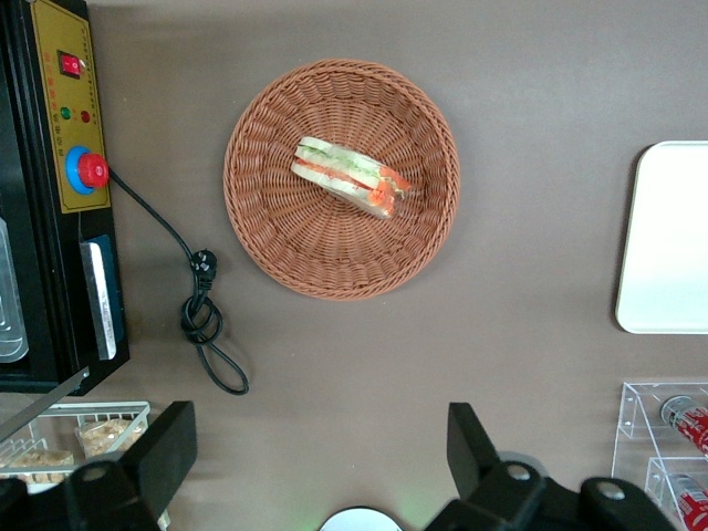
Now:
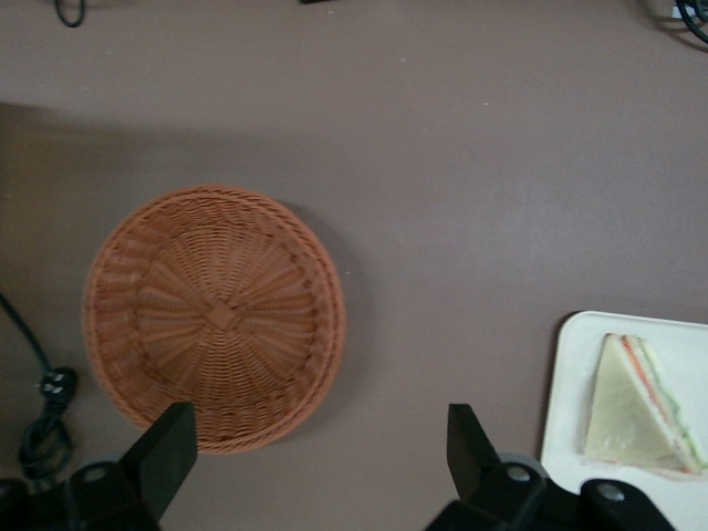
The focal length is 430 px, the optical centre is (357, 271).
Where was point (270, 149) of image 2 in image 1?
[366, 22]
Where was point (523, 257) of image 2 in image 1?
[605, 99]
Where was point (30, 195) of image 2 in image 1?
[144, 95]
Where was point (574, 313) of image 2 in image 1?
[651, 146]
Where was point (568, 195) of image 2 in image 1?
[648, 33]
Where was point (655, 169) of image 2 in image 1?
out of view
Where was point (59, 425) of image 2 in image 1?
[208, 300]
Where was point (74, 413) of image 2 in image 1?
[217, 290]
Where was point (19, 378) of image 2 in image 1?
[165, 265]
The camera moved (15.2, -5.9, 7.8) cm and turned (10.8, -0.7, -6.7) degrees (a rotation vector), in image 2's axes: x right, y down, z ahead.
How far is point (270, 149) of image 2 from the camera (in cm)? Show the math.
In image 1: (366, 22)
Lens distortion: small
Without the rotation = (366, 22) rotated by (-10.8, 0.7, 6.7) degrees = (392, 123)
Disparity in x = 392 − 270 = 122 px
Pixels from centre = 392 − 357 = 35 px
Depth = (focal length × move right − pixels from centre × move ahead) / disparity = (430 × 15.2 − 35 × 7.8) / 122 = (6536 − 273) / 122 = 6263 / 122 = 51.3 cm
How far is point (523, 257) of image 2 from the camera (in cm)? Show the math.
In image 1: (605, 99)
Lens distortion: small
Without the rotation = (605, 99) rotated by (-10.8, 0.7, 6.7) degrees = (613, 215)
Disparity in x = 613 − 523 = 90 px
Pixels from centre = 613 − 357 = 256 px
Depth = (focal length × move right − pixels from centre × move ahead) / disparity = (430 × 15.2 − 256 × 7.8) / 90 = (6536 − 1996.8) / 90 = 4539.2 / 90 = 50.4 cm
